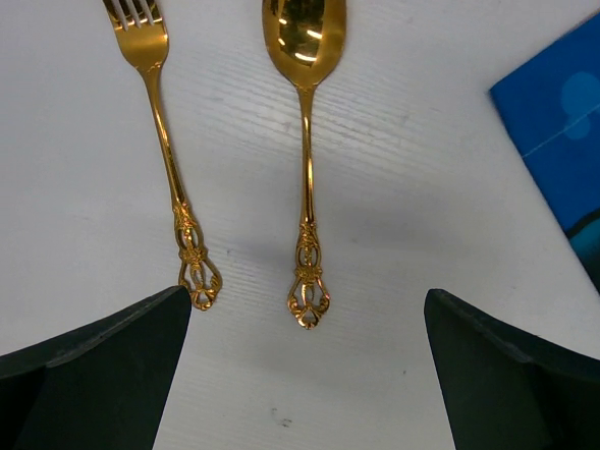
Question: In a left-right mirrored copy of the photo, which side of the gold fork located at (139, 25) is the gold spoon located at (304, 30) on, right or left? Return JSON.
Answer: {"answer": "left"}

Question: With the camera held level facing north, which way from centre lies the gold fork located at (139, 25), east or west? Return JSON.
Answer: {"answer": "west"}

